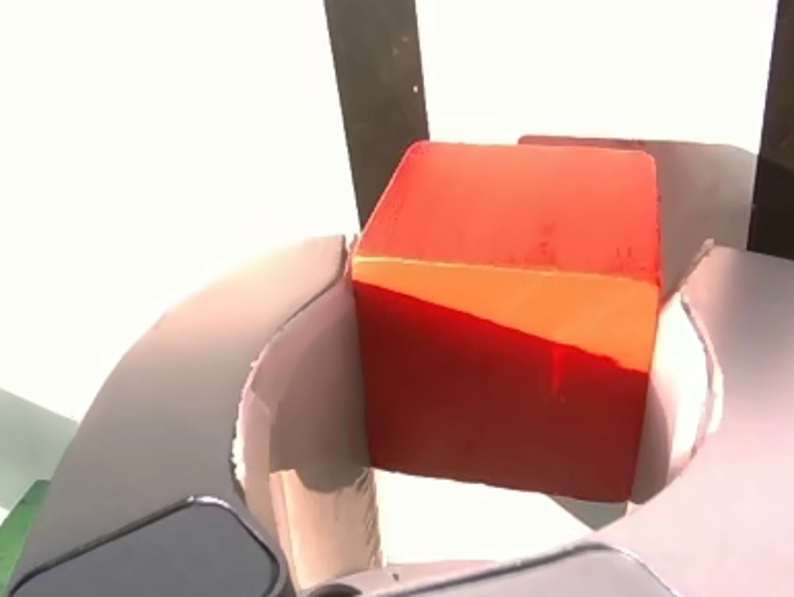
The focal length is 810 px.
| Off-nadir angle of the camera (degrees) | 35 |
